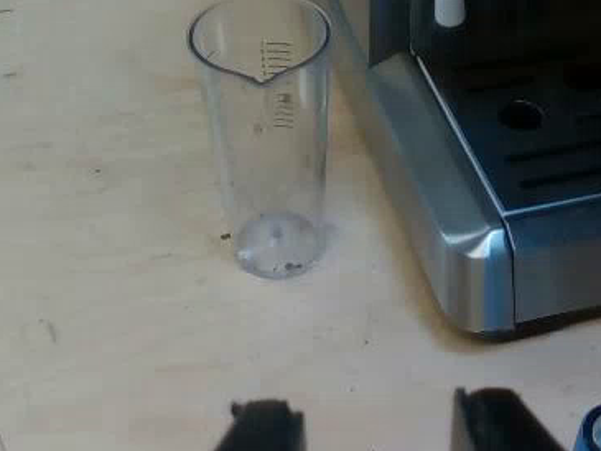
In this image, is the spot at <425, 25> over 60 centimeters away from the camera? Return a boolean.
False
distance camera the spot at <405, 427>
37.8 centimeters
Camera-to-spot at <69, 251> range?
45.2 centimeters
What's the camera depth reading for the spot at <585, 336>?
40.4 centimeters
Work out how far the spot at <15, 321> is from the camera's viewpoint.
42.5 centimeters
